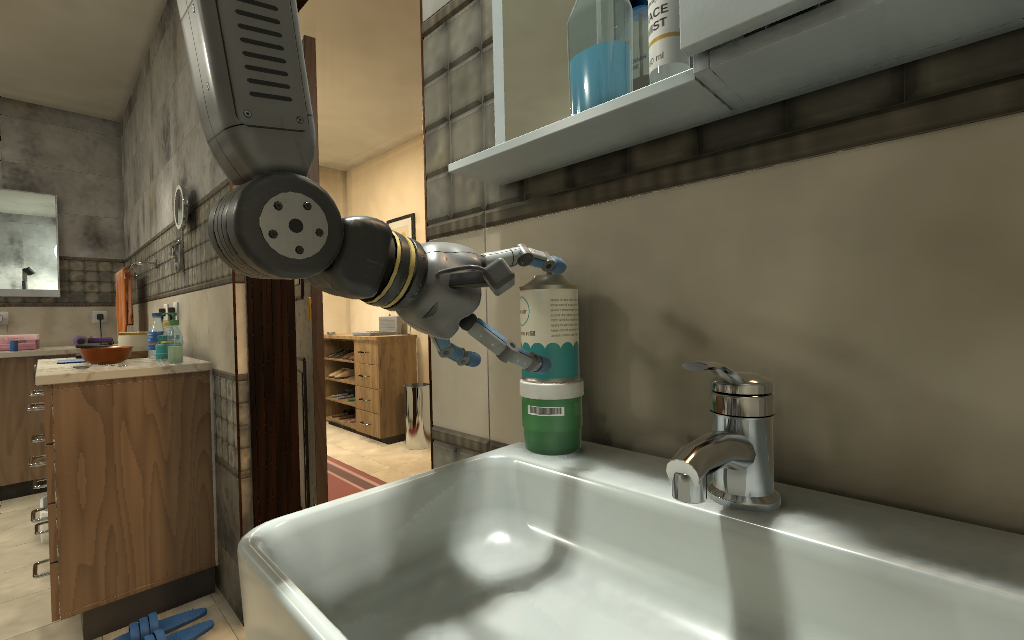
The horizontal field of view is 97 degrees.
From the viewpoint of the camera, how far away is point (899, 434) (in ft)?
1.105

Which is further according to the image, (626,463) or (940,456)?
(626,463)

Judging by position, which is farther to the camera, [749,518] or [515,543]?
[515,543]

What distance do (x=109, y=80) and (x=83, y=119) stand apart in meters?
0.729

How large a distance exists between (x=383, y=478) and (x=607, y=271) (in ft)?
9.007

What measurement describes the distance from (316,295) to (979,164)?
1704 mm

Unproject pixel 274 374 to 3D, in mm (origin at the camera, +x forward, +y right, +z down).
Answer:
(1569, -813, 187)

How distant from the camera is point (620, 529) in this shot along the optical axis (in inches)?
15.15

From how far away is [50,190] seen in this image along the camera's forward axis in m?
3.132

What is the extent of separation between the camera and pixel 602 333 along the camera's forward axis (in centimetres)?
51.4

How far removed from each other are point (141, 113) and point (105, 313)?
4.996 ft

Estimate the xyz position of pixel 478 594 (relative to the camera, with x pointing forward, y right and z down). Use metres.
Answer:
(0.375, -0.027, 0.225)

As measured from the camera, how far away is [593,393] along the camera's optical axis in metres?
0.524

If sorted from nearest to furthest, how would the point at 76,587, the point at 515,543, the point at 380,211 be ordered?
the point at 515,543 < the point at 76,587 < the point at 380,211

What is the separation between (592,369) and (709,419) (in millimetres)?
137

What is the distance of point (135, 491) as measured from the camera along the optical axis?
1543mm

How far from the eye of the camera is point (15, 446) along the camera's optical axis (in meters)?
2.641

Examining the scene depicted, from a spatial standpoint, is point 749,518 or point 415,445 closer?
point 749,518

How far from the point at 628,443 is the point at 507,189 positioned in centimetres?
35.3

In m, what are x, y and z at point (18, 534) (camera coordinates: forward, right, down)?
(2.219, -2.390, 1.039)

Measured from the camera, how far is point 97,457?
1.476 m

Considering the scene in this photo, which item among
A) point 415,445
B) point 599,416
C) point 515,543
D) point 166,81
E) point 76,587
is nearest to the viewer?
point 515,543

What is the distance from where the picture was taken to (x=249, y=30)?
0.255 metres
